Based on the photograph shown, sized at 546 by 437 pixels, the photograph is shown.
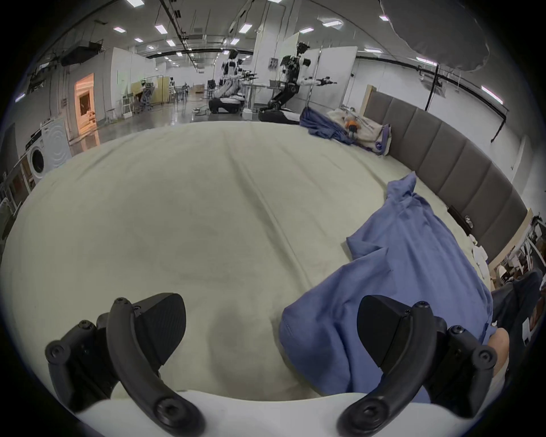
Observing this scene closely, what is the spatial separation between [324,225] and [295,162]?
0.21m

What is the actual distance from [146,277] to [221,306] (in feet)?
0.28

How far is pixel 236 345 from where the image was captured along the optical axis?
10.3 cm

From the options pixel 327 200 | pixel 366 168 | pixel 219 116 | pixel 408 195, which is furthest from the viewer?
pixel 219 116

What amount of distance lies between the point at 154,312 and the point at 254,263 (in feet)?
0.38

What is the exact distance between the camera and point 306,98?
2655 mm

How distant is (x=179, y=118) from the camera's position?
2723 millimetres

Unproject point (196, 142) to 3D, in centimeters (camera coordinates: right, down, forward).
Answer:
(-21.0, -21.0, 37.9)

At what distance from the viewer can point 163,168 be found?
26.8 centimetres

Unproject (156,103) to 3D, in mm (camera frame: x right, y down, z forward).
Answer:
(-4691, -4677, 4259)

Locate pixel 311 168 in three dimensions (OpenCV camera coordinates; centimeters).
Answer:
(9.0, -11.8, 35.6)

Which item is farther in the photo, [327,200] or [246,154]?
[246,154]

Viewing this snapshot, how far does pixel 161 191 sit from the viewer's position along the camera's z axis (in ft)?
0.72

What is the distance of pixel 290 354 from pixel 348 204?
10.01 inches

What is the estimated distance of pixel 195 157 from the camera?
0.31m

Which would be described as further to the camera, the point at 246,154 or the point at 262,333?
the point at 246,154

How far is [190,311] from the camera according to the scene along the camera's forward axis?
4.51 inches

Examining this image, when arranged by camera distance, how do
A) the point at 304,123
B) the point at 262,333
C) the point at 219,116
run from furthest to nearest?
the point at 219,116, the point at 304,123, the point at 262,333

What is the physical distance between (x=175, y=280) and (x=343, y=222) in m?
0.23

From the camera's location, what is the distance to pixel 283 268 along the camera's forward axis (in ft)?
0.54

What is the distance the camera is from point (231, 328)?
112 millimetres

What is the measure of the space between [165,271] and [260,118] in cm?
256.5

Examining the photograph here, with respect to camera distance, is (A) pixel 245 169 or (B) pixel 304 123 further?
(B) pixel 304 123
